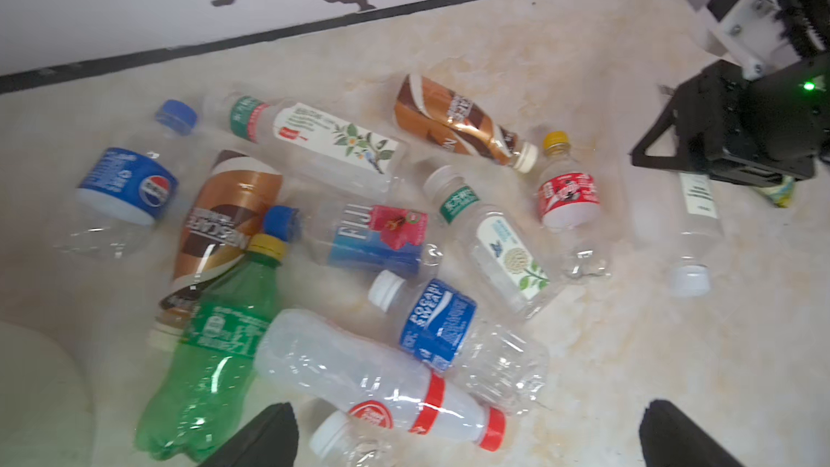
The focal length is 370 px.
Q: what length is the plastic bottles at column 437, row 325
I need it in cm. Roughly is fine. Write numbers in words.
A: Sixteen centimetres.
